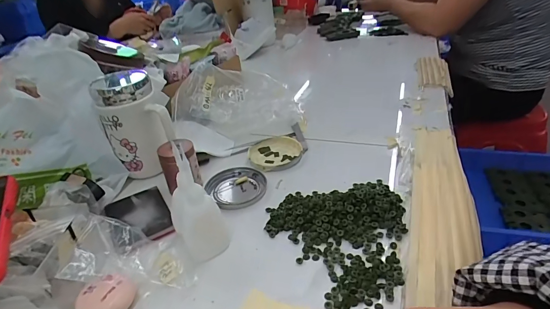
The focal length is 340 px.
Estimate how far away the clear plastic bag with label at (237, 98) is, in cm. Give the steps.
Edges: (176, 92), (302, 117)
True size ≈ 22.0 cm
Size in pixels = √((302 - 176)² + (117 - 92)²) = 128 px
Distance = focal length × true size / size in pixels = 340 × 22.0 / 128 = 58.4 cm
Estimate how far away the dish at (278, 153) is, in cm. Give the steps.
Edges: (249, 160), (302, 146)
True size ≈ 8.1 cm
Size in pixels = √((302 - 249)² + (160 - 146)²) = 55 px
Distance = focal length × true size / size in pixels = 340 × 8.1 / 55 = 50.1 cm
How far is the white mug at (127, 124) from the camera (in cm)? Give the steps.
Edges: (114, 72), (157, 174)
True size ≈ 15.4 cm
Size in pixels = √((157 - 114)² + (174 - 72)²) = 111 px
Distance = focal length × true size / size in pixels = 340 × 15.4 / 111 = 47.2 cm
